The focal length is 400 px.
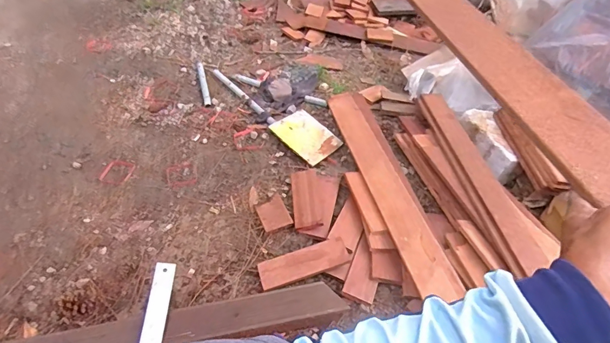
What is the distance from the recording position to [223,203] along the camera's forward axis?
977mm

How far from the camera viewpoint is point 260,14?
1668 millimetres

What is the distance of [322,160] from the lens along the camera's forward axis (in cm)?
108.2

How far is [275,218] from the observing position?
0.929 metres

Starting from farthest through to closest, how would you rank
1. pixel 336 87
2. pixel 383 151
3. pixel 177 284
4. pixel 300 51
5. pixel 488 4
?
1. pixel 488 4
2. pixel 300 51
3. pixel 336 87
4. pixel 383 151
5. pixel 177 284

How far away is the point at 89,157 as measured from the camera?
106.8 centimetres

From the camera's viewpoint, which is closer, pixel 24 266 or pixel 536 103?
pixel 536 103

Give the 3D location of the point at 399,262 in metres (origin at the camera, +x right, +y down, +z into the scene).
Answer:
(0.199, 0.192, 0.846)

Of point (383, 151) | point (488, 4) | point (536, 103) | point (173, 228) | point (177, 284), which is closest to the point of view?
point (536, 103)

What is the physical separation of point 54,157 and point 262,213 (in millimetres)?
581

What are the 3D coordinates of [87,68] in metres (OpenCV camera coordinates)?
(-0.730, -0.344, 1.349)

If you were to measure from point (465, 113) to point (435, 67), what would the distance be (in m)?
0.258

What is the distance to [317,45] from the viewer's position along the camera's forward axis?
1.509 m

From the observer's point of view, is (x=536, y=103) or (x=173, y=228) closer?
(x=536, y=103)

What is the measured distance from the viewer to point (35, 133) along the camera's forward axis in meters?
1.117

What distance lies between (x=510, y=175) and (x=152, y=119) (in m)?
1.015

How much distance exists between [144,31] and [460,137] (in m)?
1.214

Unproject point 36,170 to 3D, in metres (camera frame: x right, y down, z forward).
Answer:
(-0.683, -0.003, 1.020)

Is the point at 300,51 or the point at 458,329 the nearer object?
the point at 458,329

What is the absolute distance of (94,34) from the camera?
1498mm

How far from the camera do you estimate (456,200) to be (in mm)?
943

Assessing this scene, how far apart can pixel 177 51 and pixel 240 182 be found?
691 millimetres

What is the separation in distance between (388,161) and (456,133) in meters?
0.195
